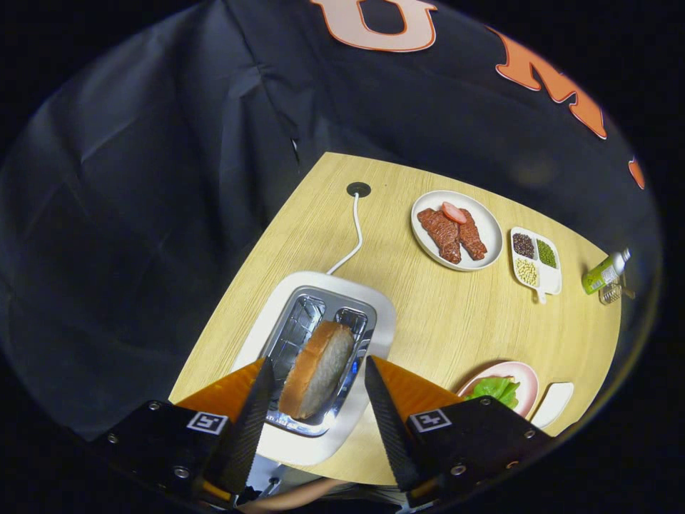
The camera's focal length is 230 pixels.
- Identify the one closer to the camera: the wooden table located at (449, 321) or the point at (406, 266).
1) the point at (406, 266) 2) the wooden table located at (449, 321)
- 2
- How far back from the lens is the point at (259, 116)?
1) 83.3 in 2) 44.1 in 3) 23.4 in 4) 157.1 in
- 3
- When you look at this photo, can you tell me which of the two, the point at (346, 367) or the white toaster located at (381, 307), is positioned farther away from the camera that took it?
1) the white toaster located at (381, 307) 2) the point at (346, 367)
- 1
